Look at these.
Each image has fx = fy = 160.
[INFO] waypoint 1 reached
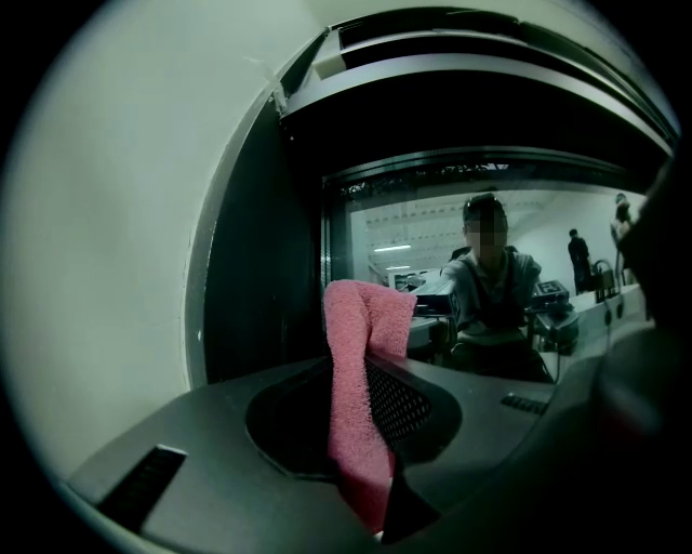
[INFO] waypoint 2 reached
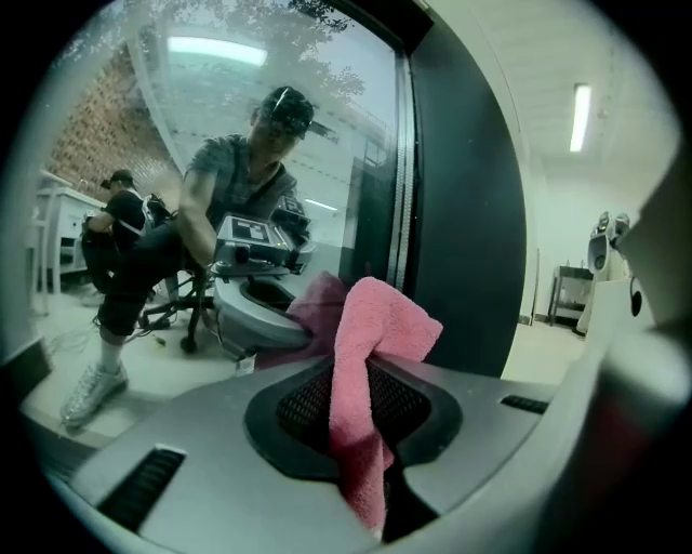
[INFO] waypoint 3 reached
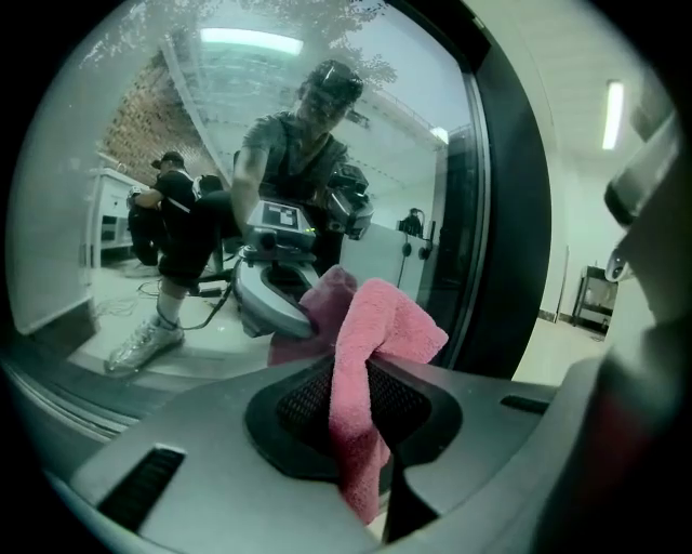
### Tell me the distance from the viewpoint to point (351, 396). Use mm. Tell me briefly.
82 millimeters or so.

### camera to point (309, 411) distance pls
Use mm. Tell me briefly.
About 68 millimeters from the camera.

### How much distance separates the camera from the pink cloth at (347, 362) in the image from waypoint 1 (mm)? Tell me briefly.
About 91 millimeters.

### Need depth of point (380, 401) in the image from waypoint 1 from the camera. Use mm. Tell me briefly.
It's about 78 millimeters away.

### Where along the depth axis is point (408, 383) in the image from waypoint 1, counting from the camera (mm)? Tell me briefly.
Approximately 57 millimeters.

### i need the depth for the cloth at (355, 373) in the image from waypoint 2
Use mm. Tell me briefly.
Close to 91 millimeters.

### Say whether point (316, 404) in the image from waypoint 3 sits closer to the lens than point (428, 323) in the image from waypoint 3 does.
yes

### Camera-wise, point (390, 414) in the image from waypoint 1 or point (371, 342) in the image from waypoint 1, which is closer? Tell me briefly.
Pretty sure it's point (390, 414) in the image from waypoint 1.

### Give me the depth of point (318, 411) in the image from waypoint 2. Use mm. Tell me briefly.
It's 78 millimeters away.

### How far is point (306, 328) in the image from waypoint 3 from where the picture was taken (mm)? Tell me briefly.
131 millimeters from the camera.

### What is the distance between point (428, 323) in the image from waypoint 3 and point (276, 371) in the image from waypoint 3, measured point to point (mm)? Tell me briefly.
Close to 98 millimeters.

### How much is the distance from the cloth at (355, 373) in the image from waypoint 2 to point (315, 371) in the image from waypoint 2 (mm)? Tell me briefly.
It comes to 26 millimeters.

